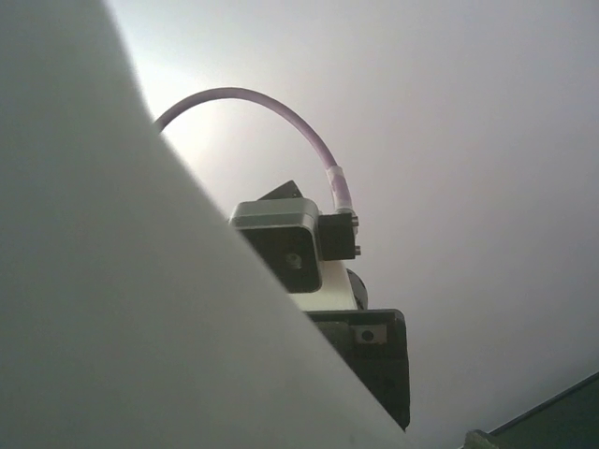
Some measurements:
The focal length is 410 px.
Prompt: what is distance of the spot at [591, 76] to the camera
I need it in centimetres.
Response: 60.0 centimetres

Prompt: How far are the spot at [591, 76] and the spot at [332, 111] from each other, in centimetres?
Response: 40.4 centimetres

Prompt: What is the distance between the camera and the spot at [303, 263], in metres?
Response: 0.191 metres

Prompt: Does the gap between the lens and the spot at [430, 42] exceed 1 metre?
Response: No

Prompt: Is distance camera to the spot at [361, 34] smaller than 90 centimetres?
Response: Yes

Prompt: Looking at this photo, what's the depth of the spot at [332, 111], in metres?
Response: 0.657 metres

